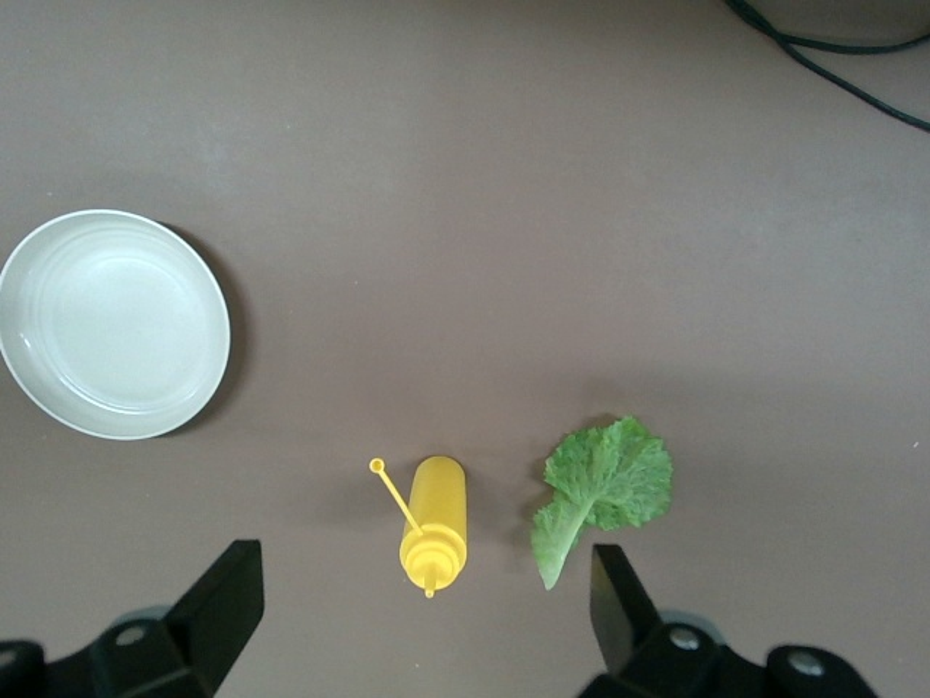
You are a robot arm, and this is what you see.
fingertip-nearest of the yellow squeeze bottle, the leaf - The yellow squeeze bottle
